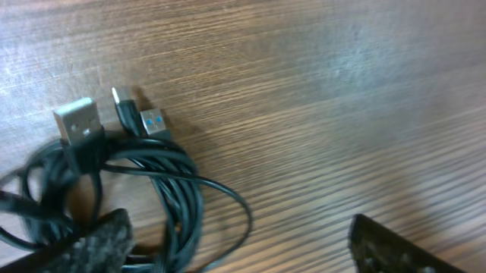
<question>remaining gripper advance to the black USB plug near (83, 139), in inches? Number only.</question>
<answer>0.9</answer>
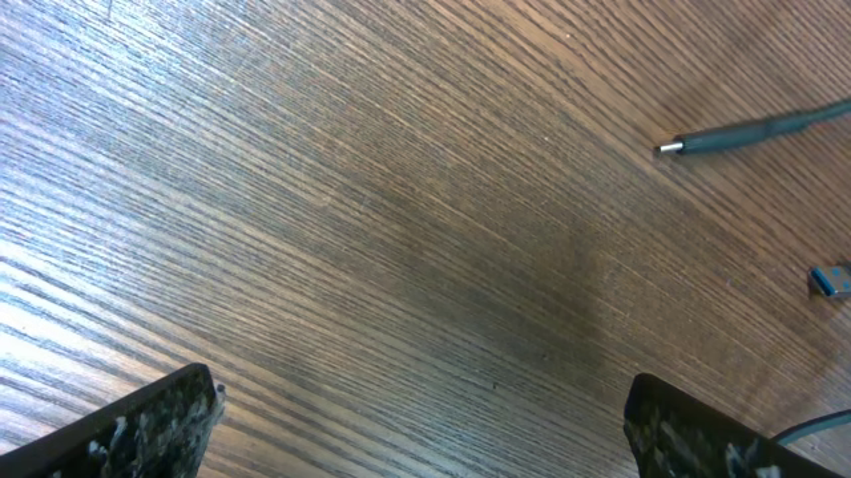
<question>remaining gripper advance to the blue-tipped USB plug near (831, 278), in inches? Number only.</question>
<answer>3.1</answer>
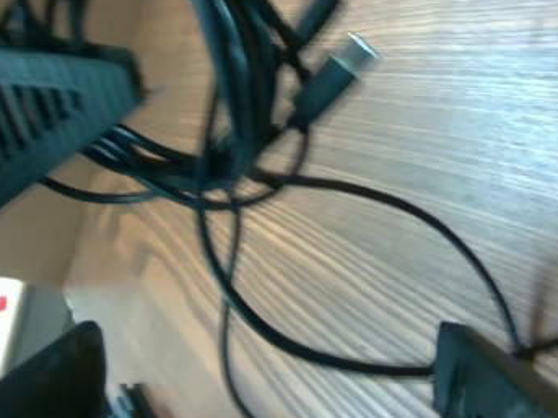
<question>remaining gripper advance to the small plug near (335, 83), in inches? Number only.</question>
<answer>1.8</answer>
